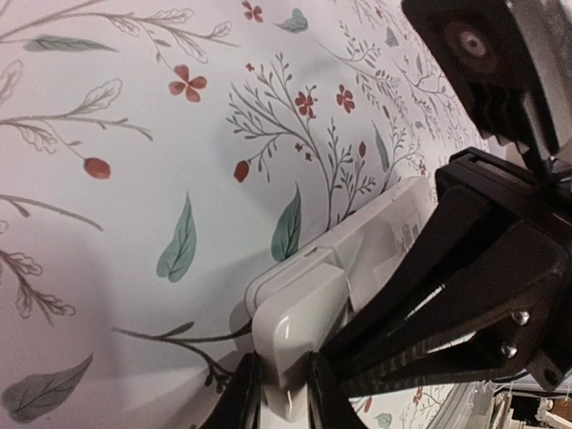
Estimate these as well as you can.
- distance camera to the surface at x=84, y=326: 65 millimeters
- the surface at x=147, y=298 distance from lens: 79 millimeters
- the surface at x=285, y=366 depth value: 86 millimeters
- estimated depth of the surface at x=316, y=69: 142 millimeters
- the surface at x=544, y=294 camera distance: 61 millimeters
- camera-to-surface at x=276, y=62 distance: 124 millimeters
